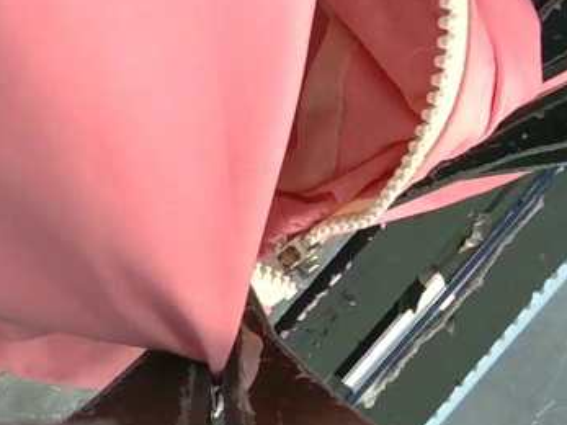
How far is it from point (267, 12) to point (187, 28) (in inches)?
0.49

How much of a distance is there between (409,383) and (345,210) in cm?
22.5

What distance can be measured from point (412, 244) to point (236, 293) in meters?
0.229

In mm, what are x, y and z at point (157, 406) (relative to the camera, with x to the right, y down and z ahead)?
(-15, 22, 81)

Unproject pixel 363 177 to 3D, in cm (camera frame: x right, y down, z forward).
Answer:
(1.7, -0.8, 15.3)

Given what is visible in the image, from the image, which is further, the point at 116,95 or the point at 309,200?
the point at 309,200

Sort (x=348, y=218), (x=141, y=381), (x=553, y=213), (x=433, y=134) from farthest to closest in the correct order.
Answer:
(x=553, y=213) → (x=348, y=218) → (x=433, y=134) → (x=141, y=381)

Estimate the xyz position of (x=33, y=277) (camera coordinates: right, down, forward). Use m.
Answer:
(-0.042, 0.011, 0.114)

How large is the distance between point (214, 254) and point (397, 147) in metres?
0.055

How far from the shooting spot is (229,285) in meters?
0.110

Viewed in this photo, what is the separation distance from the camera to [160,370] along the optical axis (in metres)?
0.094

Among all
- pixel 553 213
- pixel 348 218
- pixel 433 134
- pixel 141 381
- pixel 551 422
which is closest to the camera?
pixel 141 381

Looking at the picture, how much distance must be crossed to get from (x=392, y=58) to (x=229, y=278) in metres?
0.059

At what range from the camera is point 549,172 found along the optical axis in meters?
0.356

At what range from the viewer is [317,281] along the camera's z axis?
309 mm

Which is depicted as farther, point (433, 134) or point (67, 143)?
point (433, 134)

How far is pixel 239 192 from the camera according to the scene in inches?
4.29

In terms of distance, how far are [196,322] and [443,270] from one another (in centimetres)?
24.9

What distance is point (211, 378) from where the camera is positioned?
0.098 m

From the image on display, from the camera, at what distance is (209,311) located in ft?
0.352

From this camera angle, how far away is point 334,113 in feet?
0.507

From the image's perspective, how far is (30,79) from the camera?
95 mm

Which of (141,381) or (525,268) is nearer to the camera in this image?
(141,381)
